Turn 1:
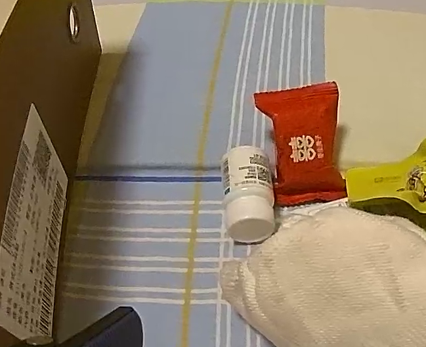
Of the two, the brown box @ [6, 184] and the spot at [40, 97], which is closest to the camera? The brown box @ [6, 184]
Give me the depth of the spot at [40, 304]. 20.9 cm
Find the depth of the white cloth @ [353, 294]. 17.3 cm
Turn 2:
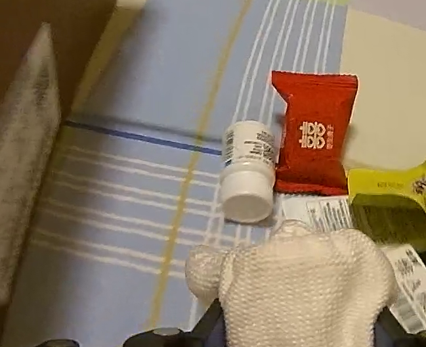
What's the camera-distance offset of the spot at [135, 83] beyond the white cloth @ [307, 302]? 15.2 cm
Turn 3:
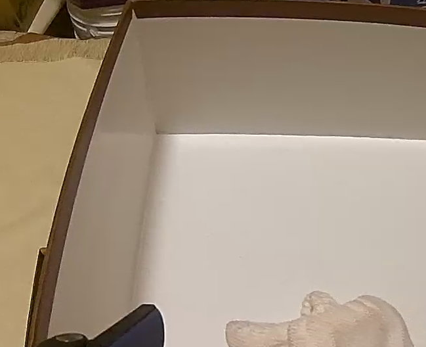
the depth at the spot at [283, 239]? 30.0 cm
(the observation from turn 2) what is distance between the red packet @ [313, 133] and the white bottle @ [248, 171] 4.3 cm
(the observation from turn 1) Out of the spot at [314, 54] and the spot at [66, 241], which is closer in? The spot at [66, 241]
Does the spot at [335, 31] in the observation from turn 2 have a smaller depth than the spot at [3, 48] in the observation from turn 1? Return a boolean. False
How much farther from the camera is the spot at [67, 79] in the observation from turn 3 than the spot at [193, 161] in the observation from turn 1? 53.9 cm
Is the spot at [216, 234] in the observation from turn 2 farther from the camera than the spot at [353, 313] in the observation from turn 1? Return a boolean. True
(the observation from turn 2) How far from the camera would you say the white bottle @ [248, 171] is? 23.1 cm
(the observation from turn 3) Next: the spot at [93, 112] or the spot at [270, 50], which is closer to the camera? The spot at [93, 112]
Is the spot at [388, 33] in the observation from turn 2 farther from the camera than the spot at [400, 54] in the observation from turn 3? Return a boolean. True
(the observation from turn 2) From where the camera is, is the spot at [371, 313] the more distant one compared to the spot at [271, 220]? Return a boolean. False
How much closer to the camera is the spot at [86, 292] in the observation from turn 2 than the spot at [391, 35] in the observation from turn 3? 5.7 cm
